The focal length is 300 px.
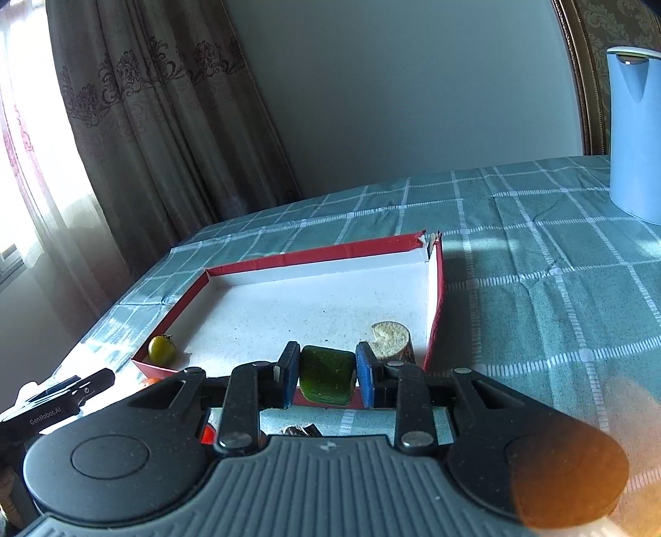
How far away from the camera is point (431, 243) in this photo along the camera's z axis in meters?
0.32

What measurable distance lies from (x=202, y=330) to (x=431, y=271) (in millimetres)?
276

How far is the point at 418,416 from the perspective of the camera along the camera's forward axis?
0.06m

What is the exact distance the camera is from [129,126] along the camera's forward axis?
2.569 ft

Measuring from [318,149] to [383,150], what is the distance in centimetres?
29.5

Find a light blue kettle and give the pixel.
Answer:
(635, 131)

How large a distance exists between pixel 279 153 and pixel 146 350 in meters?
1.20

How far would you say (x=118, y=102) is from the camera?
2.383 feet

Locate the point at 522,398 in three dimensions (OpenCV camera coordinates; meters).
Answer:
(0.052, 0.033, 0.065)

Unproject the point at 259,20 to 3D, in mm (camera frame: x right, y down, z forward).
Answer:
(-290, -1093, 965)

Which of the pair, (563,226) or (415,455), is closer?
(415,455)

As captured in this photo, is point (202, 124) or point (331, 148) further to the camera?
point (331, 148)

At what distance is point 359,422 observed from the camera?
199 millimetres

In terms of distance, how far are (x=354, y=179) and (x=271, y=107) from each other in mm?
501

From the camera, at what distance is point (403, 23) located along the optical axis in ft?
2.50

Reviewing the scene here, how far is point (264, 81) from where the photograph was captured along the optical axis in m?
1.15

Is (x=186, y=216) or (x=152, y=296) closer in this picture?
(x=152, y=296)

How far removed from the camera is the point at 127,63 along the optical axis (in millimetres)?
669
